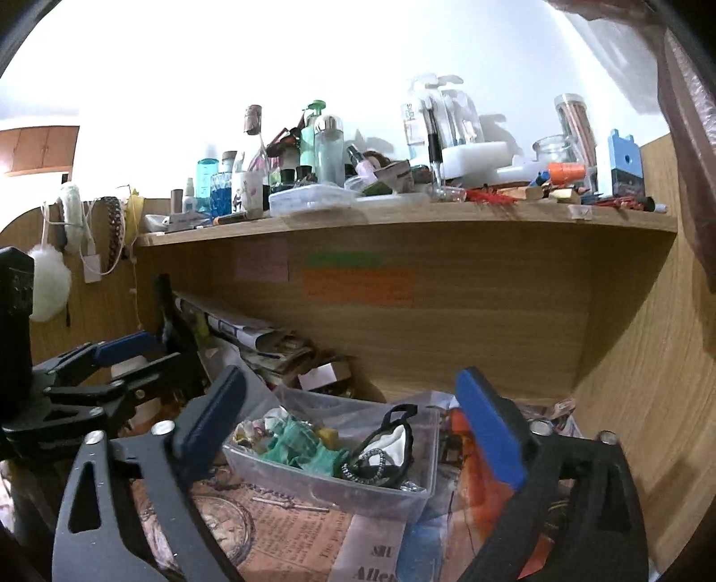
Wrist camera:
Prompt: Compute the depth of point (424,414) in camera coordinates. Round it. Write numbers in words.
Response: Forty-three centimetres

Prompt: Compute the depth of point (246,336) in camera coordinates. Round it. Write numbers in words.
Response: Forty-three centimetres

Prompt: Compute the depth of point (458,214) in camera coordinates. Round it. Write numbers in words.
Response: Twenty centimetres

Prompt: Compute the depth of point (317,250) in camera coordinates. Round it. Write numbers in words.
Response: Forty-nine centimetres

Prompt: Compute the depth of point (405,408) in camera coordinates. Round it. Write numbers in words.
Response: Thirty-four centimetres

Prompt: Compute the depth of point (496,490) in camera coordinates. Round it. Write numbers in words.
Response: Twenty-six centimetres

